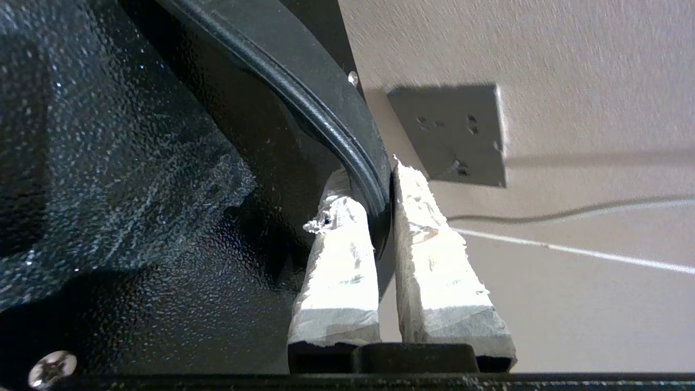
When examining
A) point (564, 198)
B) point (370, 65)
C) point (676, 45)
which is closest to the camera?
point (676, 45)

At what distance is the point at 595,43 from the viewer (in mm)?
197

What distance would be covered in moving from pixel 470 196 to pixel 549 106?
191 millimetres

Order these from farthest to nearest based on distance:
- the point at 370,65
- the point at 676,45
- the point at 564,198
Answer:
1. the point at 564,198
2. the point at 370,65
3. the point at 676,45

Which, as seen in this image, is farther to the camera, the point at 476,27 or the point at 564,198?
the point at 564,198

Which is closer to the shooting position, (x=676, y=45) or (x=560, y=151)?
(x=676, y=45)

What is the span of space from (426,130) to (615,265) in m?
0.37

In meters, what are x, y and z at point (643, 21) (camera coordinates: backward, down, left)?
(-0.179, -0.090, -0.151)

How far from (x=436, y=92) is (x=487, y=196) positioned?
19.5 centimetres

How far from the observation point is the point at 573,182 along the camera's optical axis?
0.34 metres

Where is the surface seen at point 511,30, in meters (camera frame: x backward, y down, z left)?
(-0.204, -0.098, -0.095)

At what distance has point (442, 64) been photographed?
24.3 centimetres

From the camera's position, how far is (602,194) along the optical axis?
0.35 m

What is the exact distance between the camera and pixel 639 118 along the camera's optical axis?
241 millimetres

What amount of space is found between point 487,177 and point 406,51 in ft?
0.62

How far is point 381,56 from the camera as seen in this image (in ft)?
0.83

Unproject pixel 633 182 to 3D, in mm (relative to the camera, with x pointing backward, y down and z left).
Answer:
(-313, -13, -257)

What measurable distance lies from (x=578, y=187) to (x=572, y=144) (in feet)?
0.27

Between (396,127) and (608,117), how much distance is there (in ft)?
0.54

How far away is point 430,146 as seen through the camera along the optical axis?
1.138 ft

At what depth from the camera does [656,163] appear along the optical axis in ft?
0.92

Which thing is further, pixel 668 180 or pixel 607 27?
pixel 668 180

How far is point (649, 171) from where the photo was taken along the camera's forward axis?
29.2 centimetres
